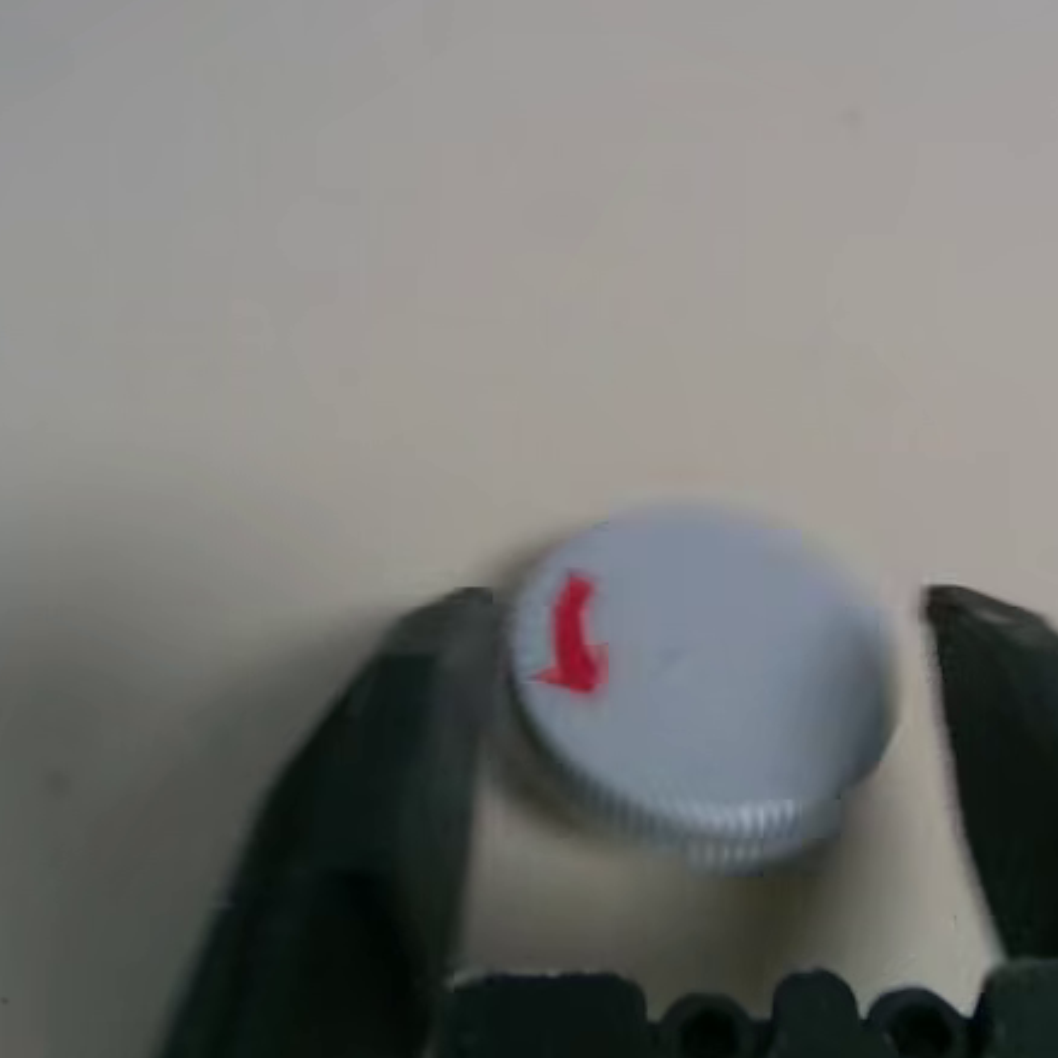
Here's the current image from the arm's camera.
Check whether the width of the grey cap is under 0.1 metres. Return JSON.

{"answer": true}

